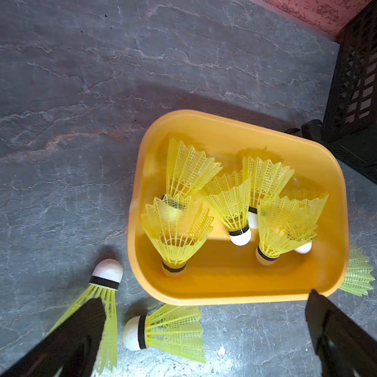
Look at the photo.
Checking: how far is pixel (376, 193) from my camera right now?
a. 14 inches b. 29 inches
a
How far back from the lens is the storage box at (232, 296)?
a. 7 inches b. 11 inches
a
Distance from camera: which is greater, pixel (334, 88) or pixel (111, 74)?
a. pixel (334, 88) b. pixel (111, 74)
a
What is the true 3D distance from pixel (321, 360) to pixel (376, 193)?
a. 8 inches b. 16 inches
b
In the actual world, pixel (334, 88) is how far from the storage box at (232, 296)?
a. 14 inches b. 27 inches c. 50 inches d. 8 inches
a
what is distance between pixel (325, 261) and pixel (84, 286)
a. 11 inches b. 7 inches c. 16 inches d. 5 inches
a
